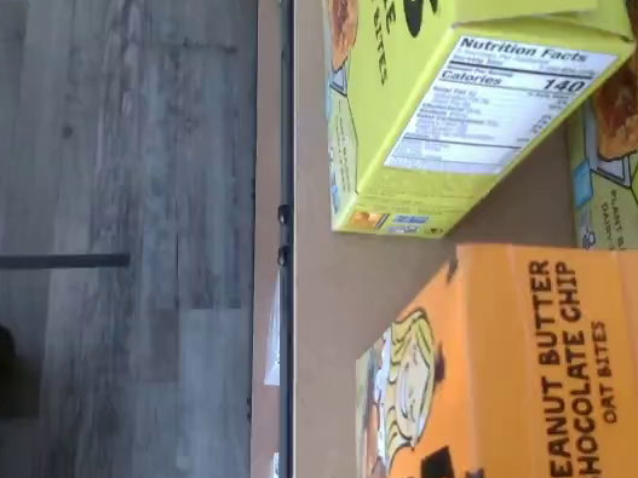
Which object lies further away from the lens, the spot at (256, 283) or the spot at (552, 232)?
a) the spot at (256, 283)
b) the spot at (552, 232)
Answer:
a
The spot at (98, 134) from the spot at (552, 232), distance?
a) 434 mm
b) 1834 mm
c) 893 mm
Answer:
c
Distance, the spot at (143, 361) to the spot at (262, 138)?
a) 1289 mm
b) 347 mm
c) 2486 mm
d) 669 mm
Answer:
b
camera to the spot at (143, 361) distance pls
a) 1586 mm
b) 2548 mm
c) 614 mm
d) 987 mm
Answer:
d
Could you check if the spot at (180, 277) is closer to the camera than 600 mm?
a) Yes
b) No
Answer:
b
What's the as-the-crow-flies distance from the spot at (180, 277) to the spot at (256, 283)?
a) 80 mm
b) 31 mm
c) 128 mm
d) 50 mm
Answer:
c
